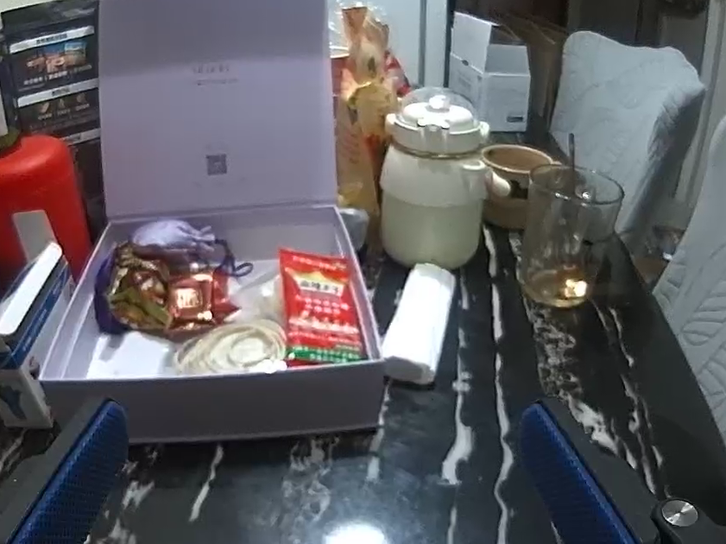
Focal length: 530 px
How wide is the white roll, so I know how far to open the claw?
4.3 centimetres

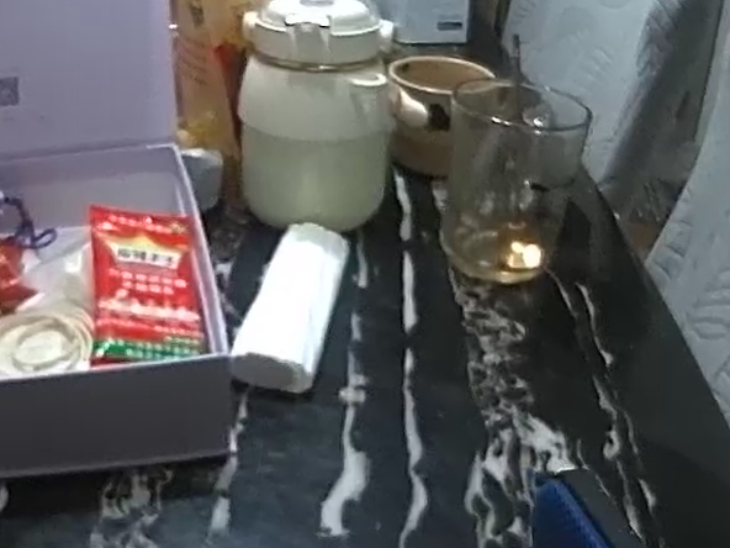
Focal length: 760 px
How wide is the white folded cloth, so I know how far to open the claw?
4.3 centimetres

